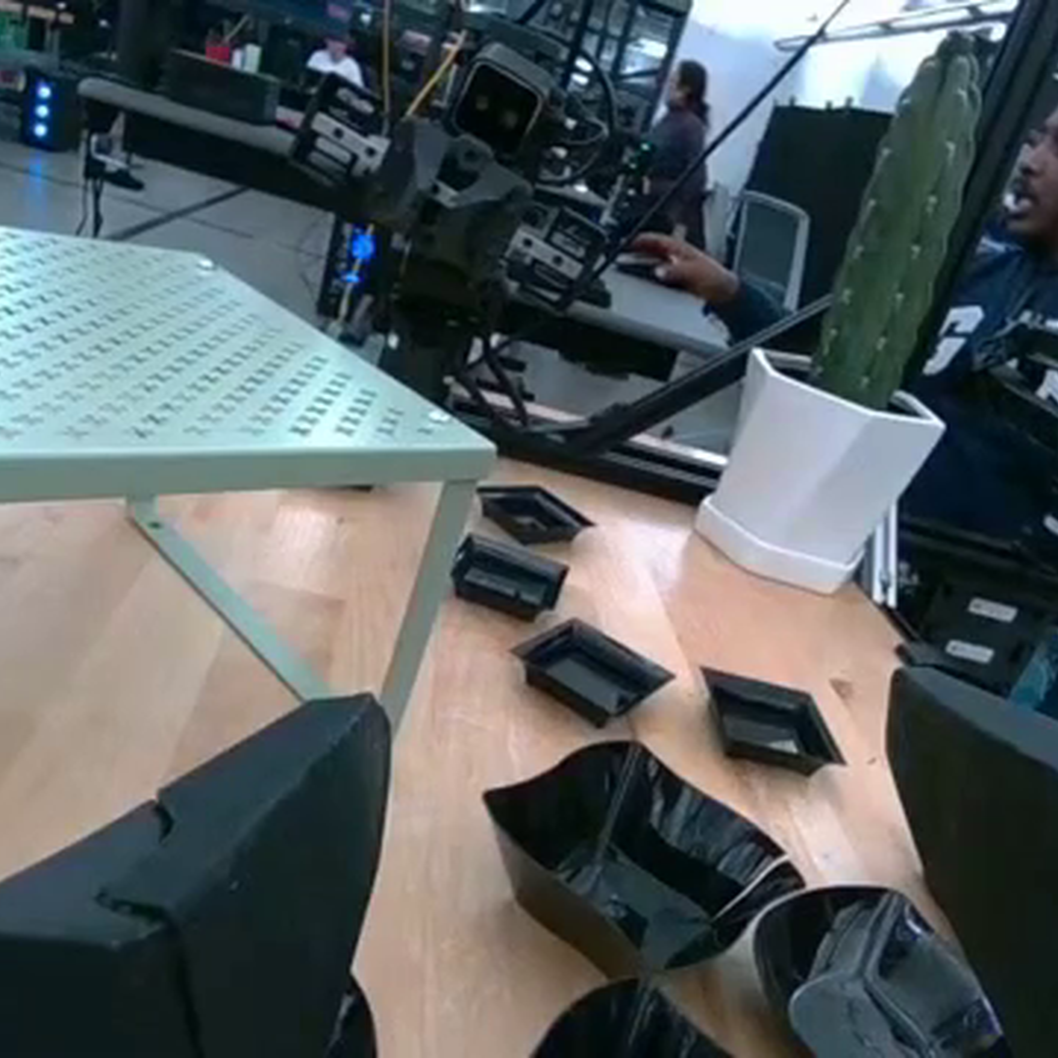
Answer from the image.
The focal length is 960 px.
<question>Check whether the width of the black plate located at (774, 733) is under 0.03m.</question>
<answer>No.</answer>
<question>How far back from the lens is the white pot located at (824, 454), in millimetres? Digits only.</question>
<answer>654</answer>
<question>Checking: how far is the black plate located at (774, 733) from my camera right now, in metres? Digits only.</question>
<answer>0.470</answer>
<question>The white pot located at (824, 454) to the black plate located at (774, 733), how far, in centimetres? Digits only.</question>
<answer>25.3</answer>
